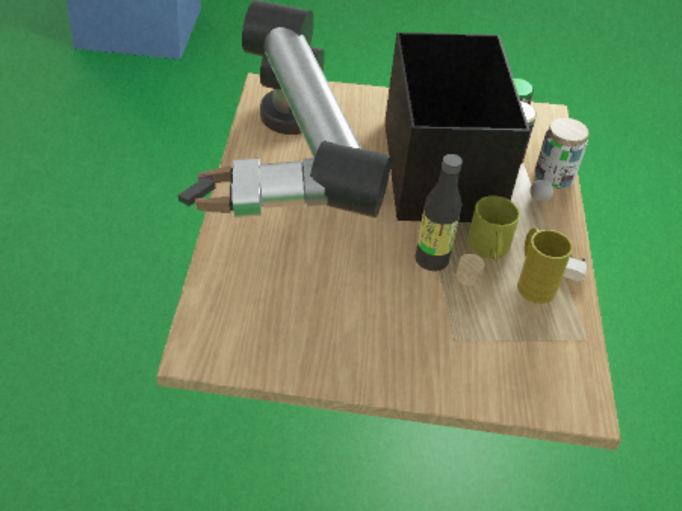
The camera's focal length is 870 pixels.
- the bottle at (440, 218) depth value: 1.46 m.
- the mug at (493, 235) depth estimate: 1.54 m.
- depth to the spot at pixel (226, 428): 2.32 m.
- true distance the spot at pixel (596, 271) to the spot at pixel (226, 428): 1.29 m.
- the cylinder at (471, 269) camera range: 1.51 m.
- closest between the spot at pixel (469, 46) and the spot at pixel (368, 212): The spot at pixel (368, 212).
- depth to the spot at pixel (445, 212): 1.45 m.
